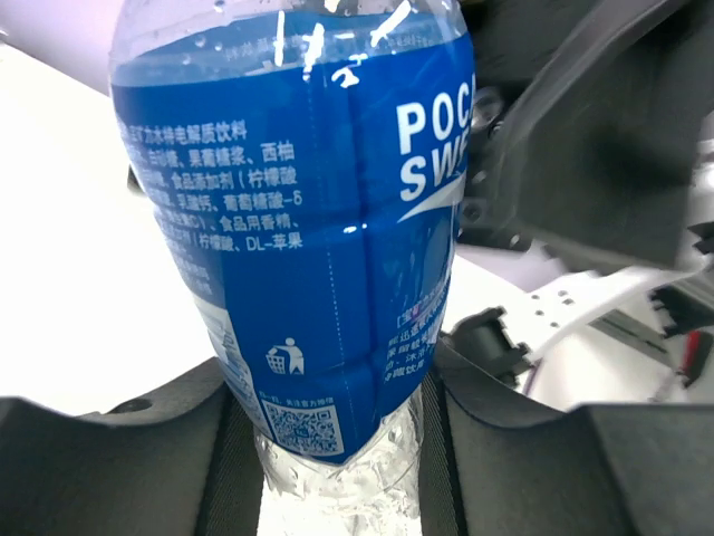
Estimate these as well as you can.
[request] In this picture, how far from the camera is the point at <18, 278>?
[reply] Approximately 41.8 cm.
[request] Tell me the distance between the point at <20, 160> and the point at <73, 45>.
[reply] Straight line: 26.0 cm.
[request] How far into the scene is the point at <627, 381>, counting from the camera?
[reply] The camera is 80.2 cm from the point at <627, 381>.
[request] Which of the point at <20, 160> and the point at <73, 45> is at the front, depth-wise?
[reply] The point at <20, 160> is closer to the camera.
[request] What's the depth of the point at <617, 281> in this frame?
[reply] 43.0 cm or so.
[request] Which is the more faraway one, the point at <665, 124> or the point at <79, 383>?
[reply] The point at <79, 383> is deeper.
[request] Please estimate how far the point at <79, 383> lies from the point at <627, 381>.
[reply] 86.1 cm
